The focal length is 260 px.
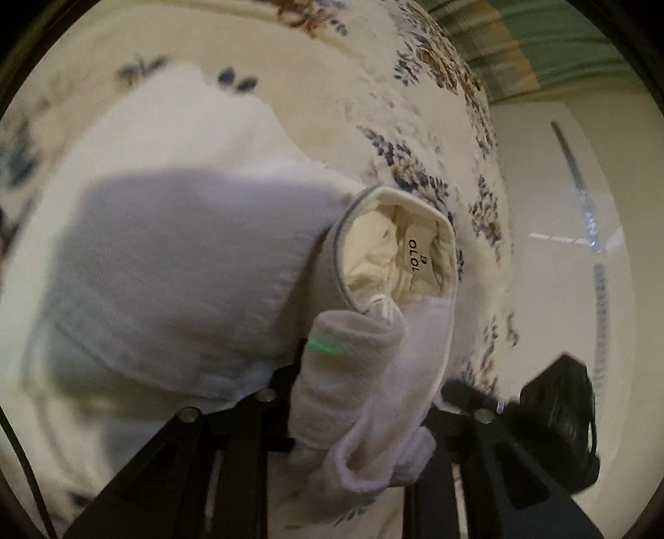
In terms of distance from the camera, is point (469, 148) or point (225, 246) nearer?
point (225, 246)

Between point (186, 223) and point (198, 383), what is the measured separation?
0.274 feet

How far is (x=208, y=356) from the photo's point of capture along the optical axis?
0.12 metres

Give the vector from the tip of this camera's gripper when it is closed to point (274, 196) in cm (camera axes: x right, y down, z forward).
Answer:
(-3.4, -8.3, 0.7)

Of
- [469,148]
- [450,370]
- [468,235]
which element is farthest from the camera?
[469,148]

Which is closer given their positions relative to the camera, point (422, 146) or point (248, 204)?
point (248, 204)

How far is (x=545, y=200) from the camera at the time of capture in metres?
0.62

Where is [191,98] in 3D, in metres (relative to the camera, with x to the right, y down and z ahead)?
(-0.096, -0.123, 0.117)

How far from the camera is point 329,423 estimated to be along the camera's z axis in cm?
6.4

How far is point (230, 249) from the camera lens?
12.0cm

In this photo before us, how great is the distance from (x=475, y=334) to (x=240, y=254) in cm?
35.5

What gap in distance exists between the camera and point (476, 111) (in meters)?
0.53

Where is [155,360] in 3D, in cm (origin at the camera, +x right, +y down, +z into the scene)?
(-8.9, 3.9, 9.9)

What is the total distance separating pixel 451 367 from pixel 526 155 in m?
0.98

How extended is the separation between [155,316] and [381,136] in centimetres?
26.1

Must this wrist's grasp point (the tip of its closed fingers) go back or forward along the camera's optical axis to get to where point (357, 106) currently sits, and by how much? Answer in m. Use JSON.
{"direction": "forward", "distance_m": 0.091}

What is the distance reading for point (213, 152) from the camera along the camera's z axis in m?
0.12

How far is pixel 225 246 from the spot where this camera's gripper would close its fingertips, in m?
0.08

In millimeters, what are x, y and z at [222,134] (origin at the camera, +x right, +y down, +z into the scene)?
(-71, -92, 130)

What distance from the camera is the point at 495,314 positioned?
0.41m

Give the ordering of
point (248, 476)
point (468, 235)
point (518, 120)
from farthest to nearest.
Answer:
point (518, 120), point (468, 235), point (248, 476)

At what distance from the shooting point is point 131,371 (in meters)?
0.09

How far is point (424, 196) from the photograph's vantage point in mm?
278

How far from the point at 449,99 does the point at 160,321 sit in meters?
0.60

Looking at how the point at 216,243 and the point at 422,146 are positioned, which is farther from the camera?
the point at 422,146

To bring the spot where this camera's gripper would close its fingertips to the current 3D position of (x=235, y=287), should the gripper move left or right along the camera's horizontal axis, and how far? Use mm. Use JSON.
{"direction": "left", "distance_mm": 49}

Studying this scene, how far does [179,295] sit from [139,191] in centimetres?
6.0
